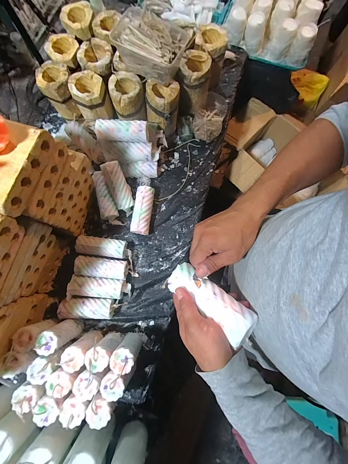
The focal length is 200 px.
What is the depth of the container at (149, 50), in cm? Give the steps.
Edges: (112, 29), (180, 63)
Real span ≈ 19.1 cm
Apparent span = √((180 - 112)² + (63 - 29)²) = 76 px
Distance = focal length × real span / apparent span = 200 × 19.1 / 76 = 50.3 cm
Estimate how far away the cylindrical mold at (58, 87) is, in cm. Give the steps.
Edges: (49, 60), (65, 119)
Real span ≈ 18.2 cm
Apparent span = √((65 - 49)² + (119 - 60)²) = 61 px
Distance = focal length × real span / apparent span = 200 × 18.2 / 61 = 59.7 cm
